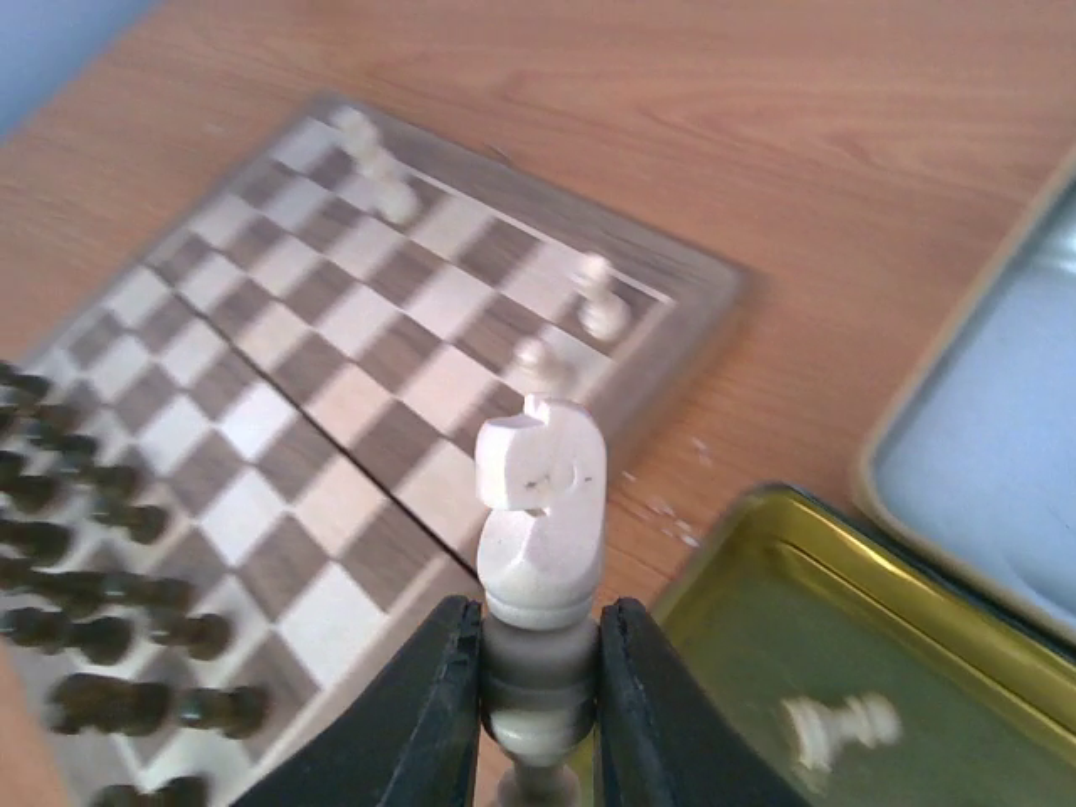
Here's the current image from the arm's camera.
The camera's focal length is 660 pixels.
camera to the pawn near (232, 713) distance pls
Use cm. A rough figure will do. Use a full sentence.
In this image, the depth of the pawn near (232, 713) is roughly 20 centimeters.
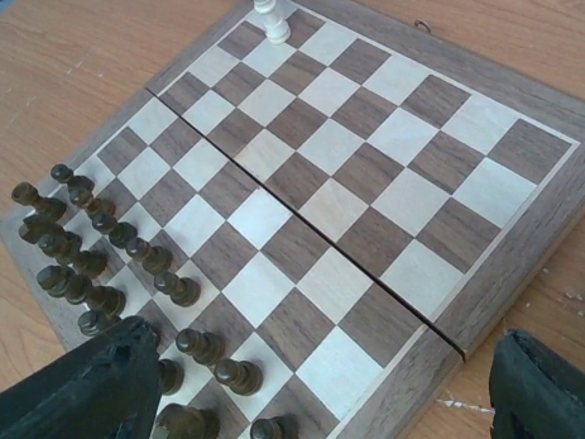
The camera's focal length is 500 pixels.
camera to the board near (360, 184) distance pls
Use cm. A rough figure will do. Use a full sentence.
In this image, the depth of the board near (360, 184) is roughly 28 centimeters.
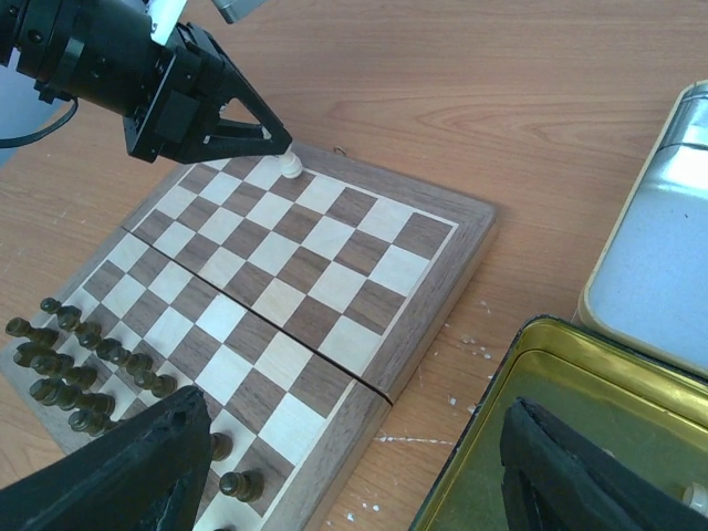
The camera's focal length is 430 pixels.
camera to the pawn near (245, 486) distance pls
Use cm. A rough figure will do. Use a full sentence.
In this image, the depth of the pawn near (245, 486) is roughly 22 centimeters.
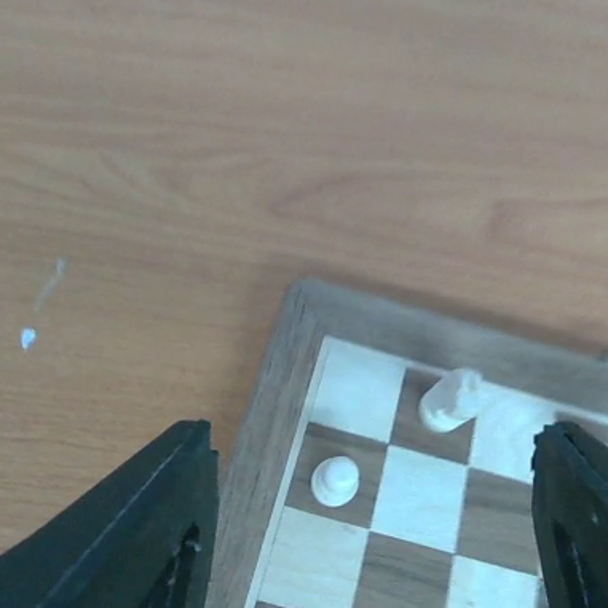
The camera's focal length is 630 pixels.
camera to the board near (431, 536) distance pls
Use cm. A rough figure will do. Use a full sentence.
In this image, the depth of the board near (431, 536) is roughly 22 centimeters.
